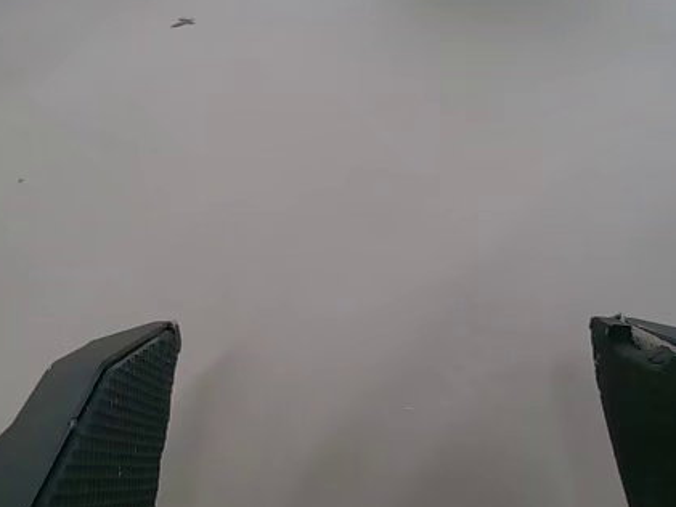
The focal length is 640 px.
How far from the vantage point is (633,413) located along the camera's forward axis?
0.087 m

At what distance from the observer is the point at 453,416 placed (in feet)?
0.368

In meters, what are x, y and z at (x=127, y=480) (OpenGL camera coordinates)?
(-0.026, -0.028, -0.076)

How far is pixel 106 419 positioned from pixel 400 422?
0.187 ft

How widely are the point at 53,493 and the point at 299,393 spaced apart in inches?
2.44

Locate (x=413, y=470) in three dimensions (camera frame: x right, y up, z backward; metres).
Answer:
(0.013, -0.037, -0.107)

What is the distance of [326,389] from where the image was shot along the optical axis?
0.118m

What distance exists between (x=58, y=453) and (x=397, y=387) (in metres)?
0.069

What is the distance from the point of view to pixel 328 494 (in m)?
0.105

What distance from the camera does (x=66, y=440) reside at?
6.3cm

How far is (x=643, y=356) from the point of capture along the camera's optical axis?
0.273 feet

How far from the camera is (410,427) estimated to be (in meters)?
0.112

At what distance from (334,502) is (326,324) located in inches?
1.43

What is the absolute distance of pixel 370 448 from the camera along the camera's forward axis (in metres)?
0.110

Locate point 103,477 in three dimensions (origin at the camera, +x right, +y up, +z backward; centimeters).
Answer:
(-2.6, -2.5, -7.0)

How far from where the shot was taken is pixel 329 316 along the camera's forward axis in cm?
13.0
